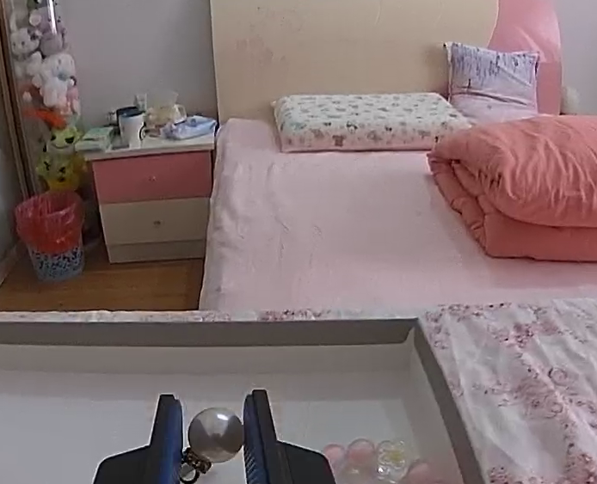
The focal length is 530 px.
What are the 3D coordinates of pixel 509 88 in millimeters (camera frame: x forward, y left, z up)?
(1955, -860, 612)

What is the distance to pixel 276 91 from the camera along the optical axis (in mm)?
2029

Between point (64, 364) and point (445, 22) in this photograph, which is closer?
point (64, 364)

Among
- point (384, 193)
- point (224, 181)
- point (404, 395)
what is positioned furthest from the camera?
point (224, 181)

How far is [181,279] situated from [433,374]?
1680mm

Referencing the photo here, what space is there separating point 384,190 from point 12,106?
1.58 meters

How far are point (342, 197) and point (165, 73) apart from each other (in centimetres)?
109.3

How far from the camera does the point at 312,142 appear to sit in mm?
1680

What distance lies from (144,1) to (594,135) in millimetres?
1682

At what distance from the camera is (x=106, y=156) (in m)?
1.79

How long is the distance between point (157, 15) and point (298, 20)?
0.56 metres

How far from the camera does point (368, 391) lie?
0.871ft

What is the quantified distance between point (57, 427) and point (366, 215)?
1077 mm

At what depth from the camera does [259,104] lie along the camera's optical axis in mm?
2043

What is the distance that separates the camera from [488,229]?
43.11 inches

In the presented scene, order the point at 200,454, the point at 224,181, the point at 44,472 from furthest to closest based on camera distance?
the point at 224,181 > the point at 44,472 > the point at 200,454

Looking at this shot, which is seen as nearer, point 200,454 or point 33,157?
point 200,454

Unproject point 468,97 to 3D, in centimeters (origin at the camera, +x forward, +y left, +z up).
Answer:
(196.0, -67.7, 56.4)

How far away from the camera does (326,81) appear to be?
203.3 centimetres

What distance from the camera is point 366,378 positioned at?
0.27 meters

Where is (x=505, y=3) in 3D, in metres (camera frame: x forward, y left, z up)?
(1.972, -0.905, 1.002)

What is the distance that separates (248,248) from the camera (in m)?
1.12

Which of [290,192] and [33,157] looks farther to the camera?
[33,157]
